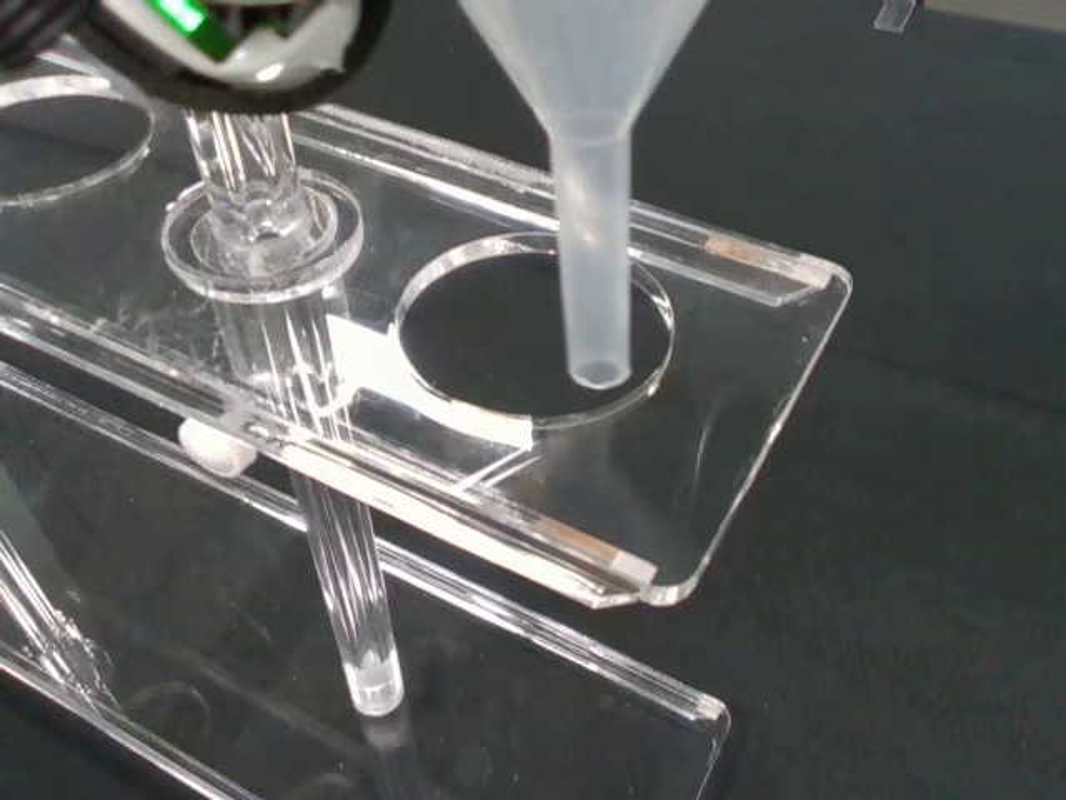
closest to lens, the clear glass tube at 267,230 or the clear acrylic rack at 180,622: the clear glass tube
